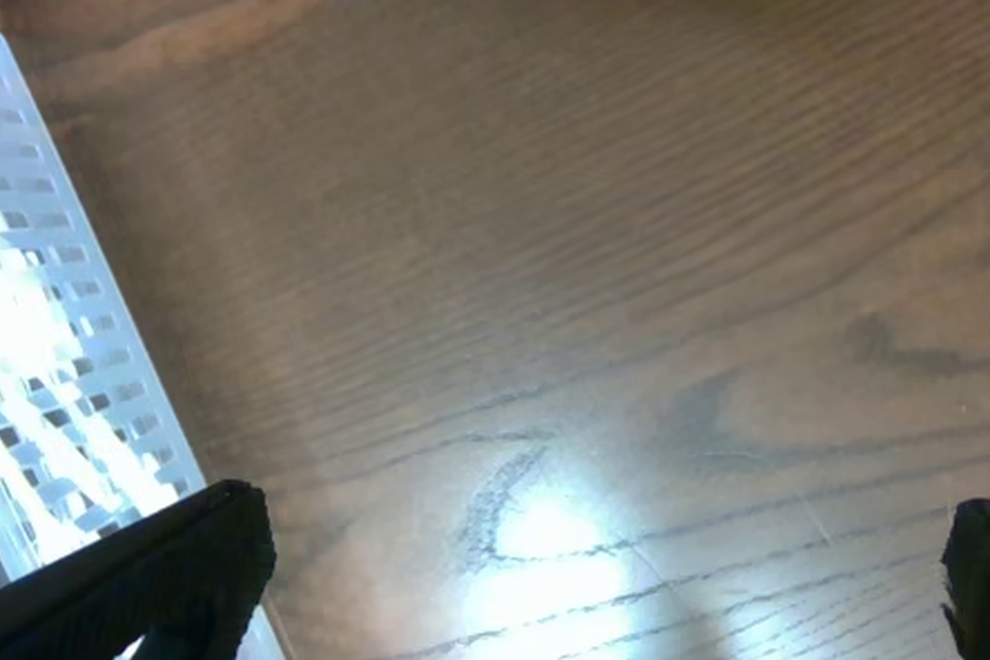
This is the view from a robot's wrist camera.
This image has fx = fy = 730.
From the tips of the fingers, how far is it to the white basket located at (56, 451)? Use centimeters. Estimated at 28.8 centimetres.
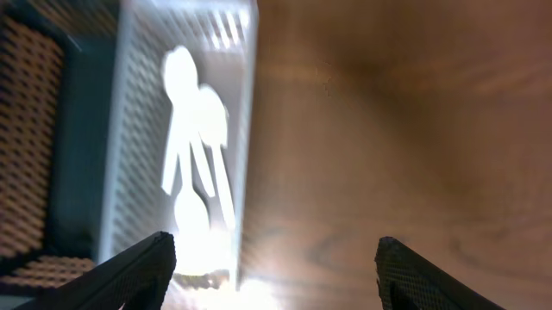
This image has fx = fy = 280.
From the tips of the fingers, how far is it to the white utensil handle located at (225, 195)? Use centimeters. Estimated at 25.2 centimetres.
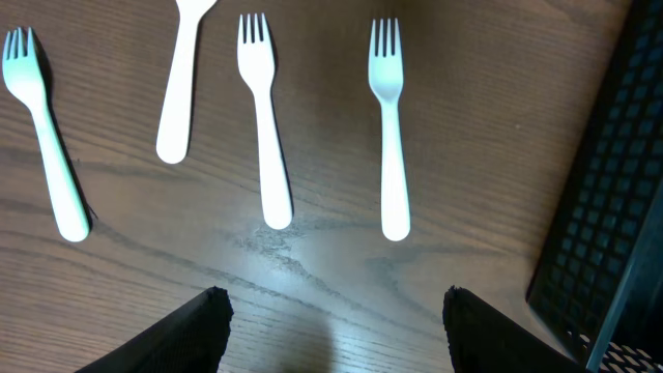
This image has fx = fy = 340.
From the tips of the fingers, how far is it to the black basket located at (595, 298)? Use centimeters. Estimated at 19.8 centimetres.
